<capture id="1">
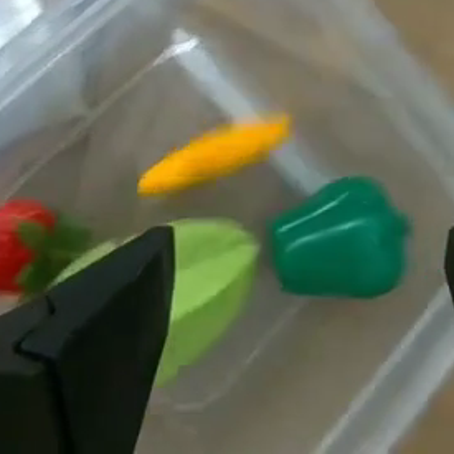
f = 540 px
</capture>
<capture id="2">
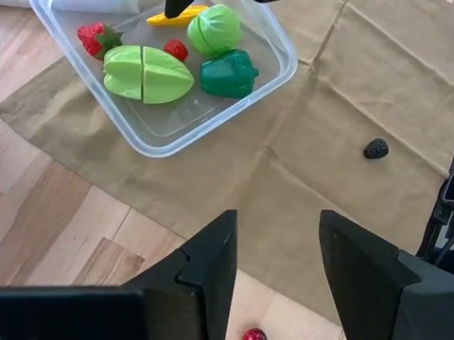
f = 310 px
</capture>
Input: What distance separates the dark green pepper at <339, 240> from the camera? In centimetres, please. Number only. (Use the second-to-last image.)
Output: 20.5
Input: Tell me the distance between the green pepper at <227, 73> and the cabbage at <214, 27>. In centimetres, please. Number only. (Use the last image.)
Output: 4.3
